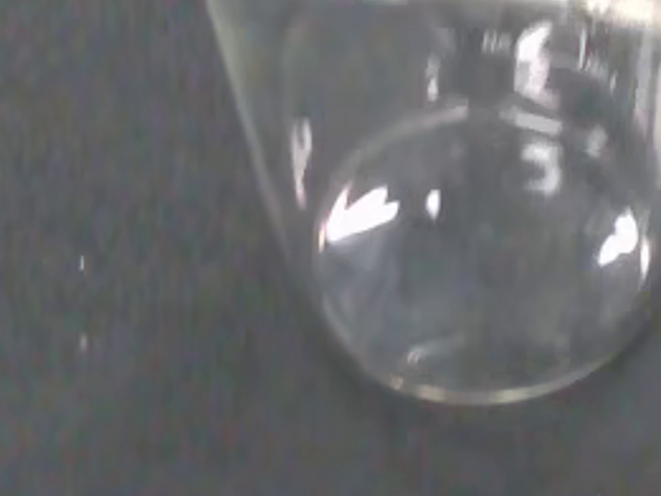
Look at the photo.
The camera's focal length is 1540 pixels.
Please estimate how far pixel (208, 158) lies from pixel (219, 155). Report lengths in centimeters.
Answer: About 0.2 cm
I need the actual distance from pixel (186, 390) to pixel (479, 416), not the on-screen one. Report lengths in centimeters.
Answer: About 4.9 cm
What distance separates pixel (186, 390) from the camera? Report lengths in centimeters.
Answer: About 25.5 cm
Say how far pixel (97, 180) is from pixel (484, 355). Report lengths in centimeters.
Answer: About 8.2 cm
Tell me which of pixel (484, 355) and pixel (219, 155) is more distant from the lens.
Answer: Pixel (219, 155)
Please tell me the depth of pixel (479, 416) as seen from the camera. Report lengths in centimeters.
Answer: About 24.5 cm
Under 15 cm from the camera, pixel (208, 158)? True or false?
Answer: False
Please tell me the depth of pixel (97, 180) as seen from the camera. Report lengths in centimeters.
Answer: About 28.2 cm
